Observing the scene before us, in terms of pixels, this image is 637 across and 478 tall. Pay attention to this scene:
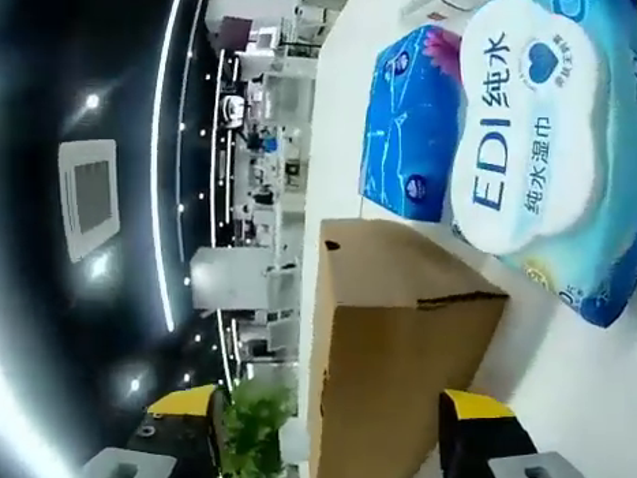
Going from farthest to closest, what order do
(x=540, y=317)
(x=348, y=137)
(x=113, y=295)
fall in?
1. (x=113, y=295)
2. (x=348, y=137)
3. (x=540, y=317)

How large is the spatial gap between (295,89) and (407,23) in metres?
2.03

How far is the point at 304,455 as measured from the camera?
2.117 ft

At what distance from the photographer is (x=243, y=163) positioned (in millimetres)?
5652

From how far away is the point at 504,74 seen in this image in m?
0.08

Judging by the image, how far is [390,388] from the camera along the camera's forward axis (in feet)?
0.49

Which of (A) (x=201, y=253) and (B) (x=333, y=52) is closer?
(B) (x=333, y=52)

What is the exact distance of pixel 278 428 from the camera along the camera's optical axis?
0.63 metres

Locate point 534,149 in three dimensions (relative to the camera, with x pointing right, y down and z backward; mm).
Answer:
(72, -32, -74)

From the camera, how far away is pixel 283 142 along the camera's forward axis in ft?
9.65

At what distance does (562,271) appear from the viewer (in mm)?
71

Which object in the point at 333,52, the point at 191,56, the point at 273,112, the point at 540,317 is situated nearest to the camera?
the point at 540,317

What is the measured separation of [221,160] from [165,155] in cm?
165.8

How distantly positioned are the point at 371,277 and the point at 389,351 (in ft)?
0.14

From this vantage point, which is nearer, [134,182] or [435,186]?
[435,186]

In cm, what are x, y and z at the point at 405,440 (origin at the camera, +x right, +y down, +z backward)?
(7.0, 15.8, -18.0)

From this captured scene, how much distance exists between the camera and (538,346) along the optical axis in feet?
0.39

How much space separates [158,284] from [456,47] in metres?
4.33

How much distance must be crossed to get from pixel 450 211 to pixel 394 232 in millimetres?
87

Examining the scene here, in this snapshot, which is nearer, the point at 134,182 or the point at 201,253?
the point at 134,182

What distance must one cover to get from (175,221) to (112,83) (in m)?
2.84

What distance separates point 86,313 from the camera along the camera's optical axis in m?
2.04

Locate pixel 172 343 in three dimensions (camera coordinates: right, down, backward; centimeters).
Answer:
(-234.2, 161.7, -395.5)
